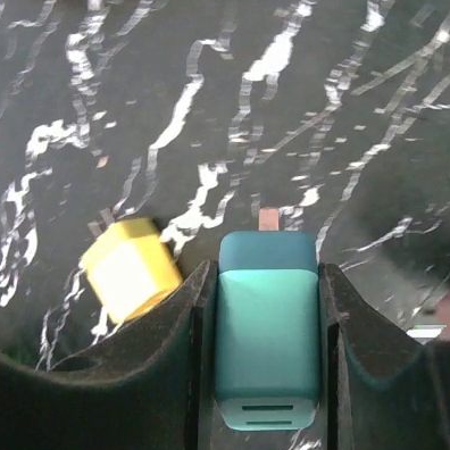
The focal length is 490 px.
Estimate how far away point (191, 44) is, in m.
0.262
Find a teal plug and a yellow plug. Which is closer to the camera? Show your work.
Teal plug: pixel (267, 305), depth ≈ 12.1 cm
Yellow plug: pixel (134, 276), depth ≈ 26.5 cm
Comparison: 12.1 < 26.5
Closer: teal plug
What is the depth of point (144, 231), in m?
0.275
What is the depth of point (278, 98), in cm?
23.7
